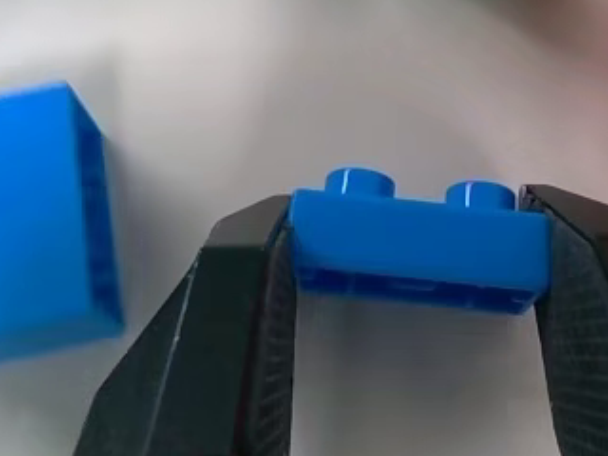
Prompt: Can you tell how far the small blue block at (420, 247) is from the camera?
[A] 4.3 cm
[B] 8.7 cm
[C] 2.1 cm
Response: [B] 8.7 cm

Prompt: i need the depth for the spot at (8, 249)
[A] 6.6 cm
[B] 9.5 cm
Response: [B] 9.5 cm

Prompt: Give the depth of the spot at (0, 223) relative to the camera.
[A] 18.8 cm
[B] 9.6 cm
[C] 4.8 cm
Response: [B] 9.6 cm

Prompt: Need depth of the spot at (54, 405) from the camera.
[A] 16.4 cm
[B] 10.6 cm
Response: [B] 10.6 cm

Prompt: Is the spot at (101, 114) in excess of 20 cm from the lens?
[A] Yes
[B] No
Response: [B] No

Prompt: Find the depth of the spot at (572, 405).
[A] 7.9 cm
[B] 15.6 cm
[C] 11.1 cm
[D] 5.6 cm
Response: [A] 7.9 cm

